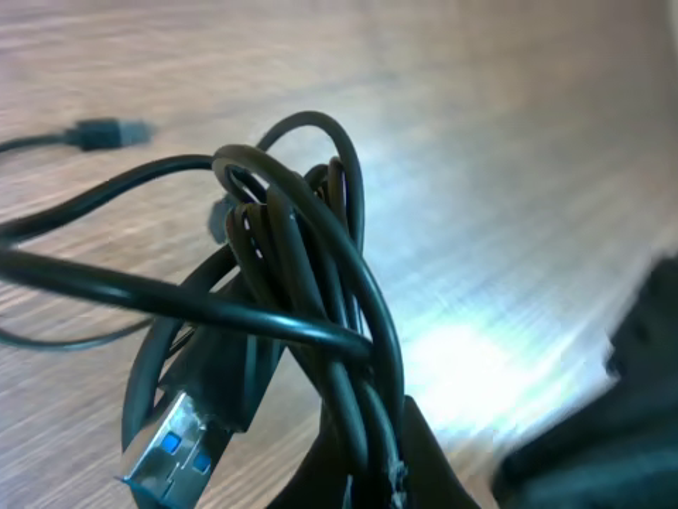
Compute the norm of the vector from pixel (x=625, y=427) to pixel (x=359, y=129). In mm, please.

244 mm

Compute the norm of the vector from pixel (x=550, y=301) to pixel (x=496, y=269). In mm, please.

86 mm

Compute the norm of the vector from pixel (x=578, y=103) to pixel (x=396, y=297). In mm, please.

316 mm

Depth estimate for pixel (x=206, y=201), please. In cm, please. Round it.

25 cm

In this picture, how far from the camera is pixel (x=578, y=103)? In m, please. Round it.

0.46 m

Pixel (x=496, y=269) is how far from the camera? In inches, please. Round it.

15 in

